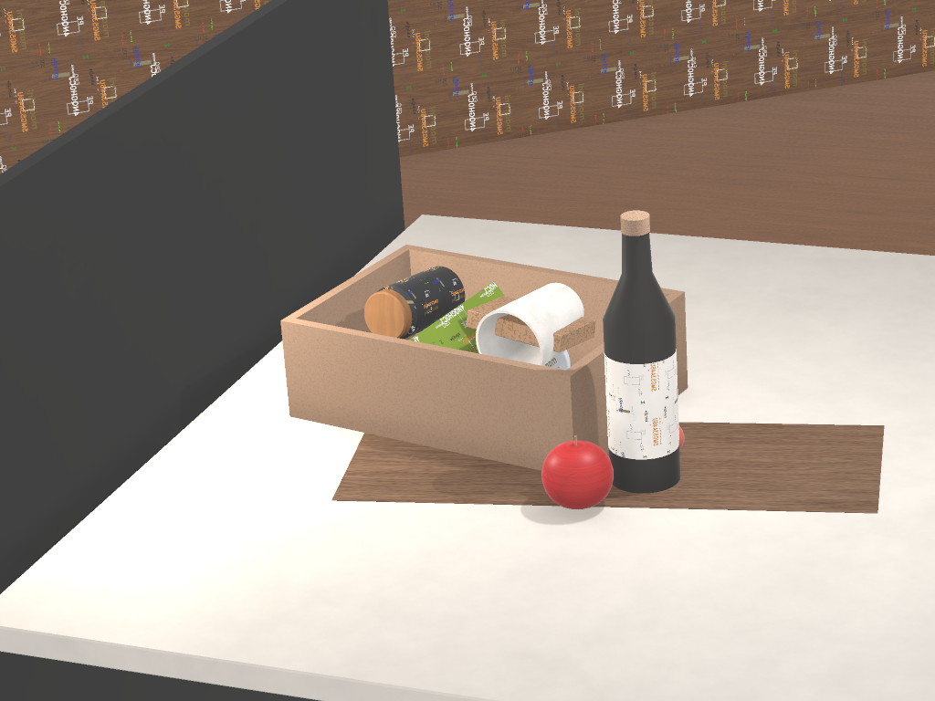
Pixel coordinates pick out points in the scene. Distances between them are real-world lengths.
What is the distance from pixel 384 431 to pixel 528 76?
10.522 feet

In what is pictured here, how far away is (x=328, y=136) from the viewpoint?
3429mm

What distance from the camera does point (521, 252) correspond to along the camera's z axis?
11.503 ft

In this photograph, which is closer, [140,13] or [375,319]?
[375,319]

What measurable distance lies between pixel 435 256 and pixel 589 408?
39.4 centimetres

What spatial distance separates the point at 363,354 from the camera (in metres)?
2.973

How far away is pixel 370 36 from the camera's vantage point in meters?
3.523

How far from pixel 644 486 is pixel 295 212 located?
740 millimetres

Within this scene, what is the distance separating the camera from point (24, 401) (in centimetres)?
278.3

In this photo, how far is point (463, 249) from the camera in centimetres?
352.8

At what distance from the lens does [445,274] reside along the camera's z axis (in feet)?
10.233

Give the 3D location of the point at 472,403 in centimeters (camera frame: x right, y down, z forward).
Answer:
(0.5, 5.8, 291.4)

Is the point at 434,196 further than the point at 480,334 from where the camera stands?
Yes

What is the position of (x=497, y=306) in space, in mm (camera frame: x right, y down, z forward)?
(34, -50, 3027)

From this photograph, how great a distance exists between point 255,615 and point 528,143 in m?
3.579

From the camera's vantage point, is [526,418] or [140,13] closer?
[526,418]

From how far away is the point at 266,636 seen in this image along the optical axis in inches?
102.15
